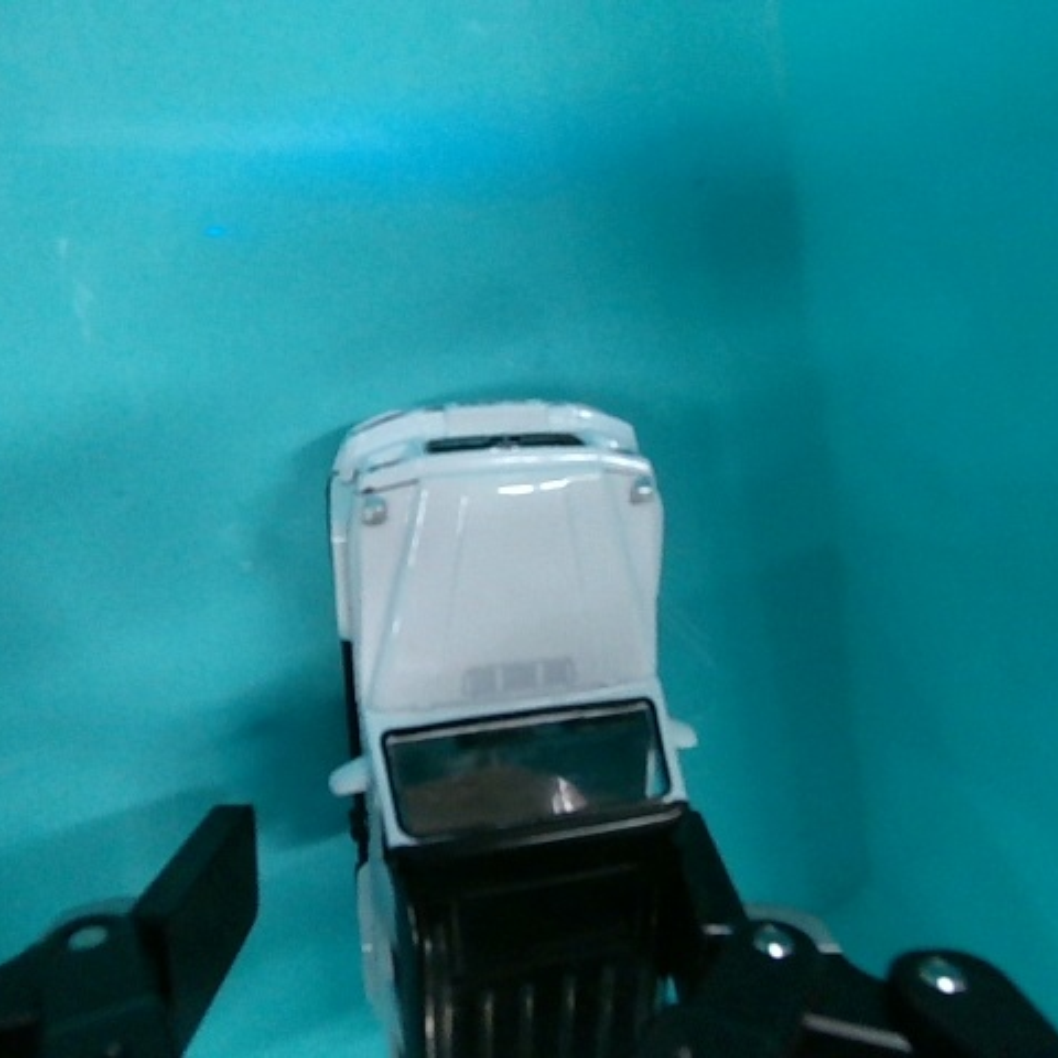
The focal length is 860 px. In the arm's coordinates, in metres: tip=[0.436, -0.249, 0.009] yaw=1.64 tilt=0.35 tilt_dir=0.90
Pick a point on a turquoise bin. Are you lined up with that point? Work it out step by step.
Turquoise bin: at (878, 258)
Where the gripper would land: (462, 842)
Error right in the picture ~ 0.072 m
Error up in the picture ~ 0.106 m
Picture right, in the arm's axes = (cos(yaw), sin(yaw)) = (cos(1.64), sin(1.64)) = (-0.069, 0.998)
Picture up, in the arm's axes = (-sin(yaw), cos(yaw)) = (-0.998, -0.069)
Move = error right * picture right + error up * picture up = 0.072 * (-0.069, 0.998) + 0.106 * (-0.998, -0.069) = (-0.111, 0.065) m
New position = tip + move = (0.436, -0.249) + (-0.111, 0.065) = (0.325, -0.184) m
Distance to move = sqrt((-0.111)**2 + 0.065**2) = 0.129 m
Lined up (within 0.02 m)? 0.129 >= 0.02, so no
